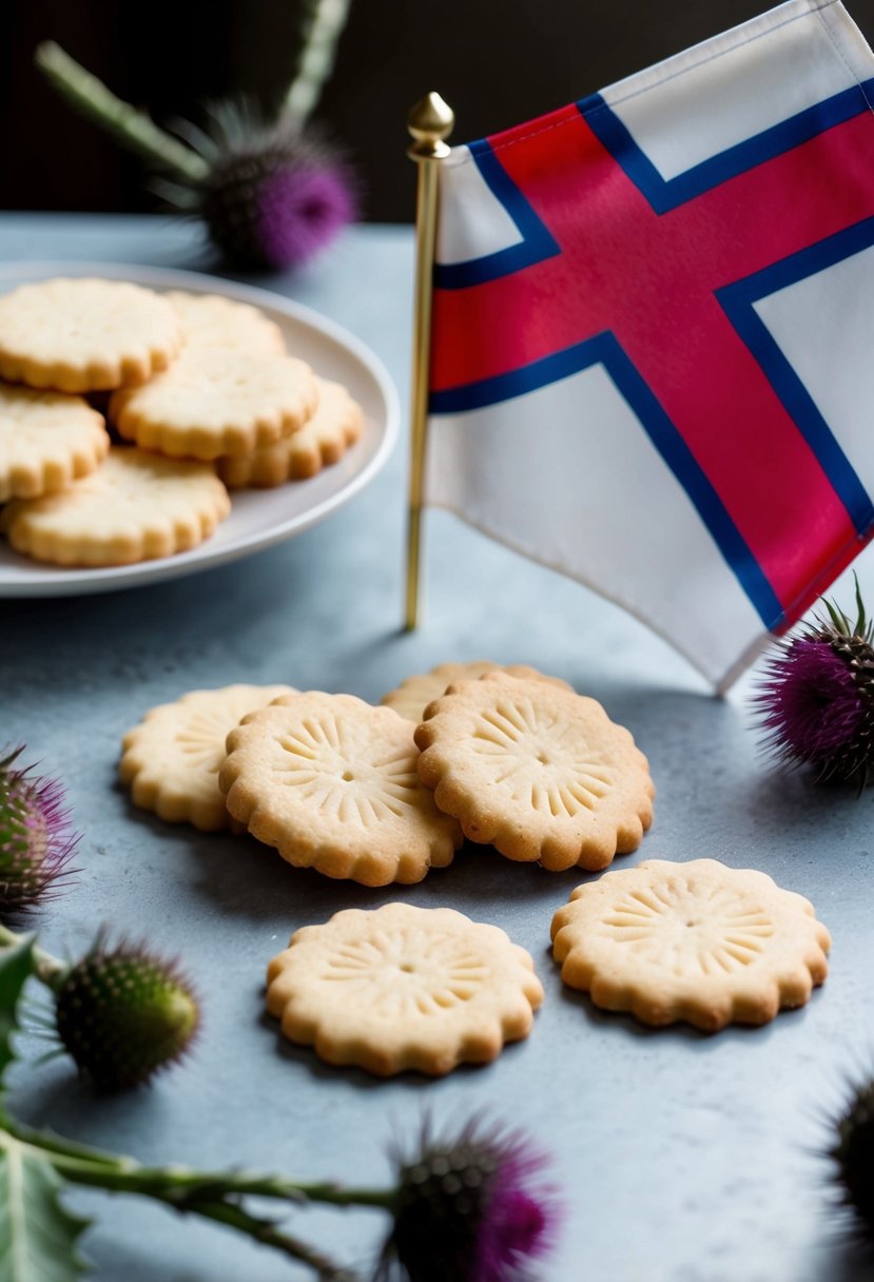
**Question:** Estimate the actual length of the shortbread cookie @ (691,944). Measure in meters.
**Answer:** ~0.064 m

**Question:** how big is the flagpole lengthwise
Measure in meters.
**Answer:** ~0.146 m

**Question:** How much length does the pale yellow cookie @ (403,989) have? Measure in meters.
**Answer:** ~0.062 m

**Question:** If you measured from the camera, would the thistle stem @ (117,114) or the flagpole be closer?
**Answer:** The flagpole

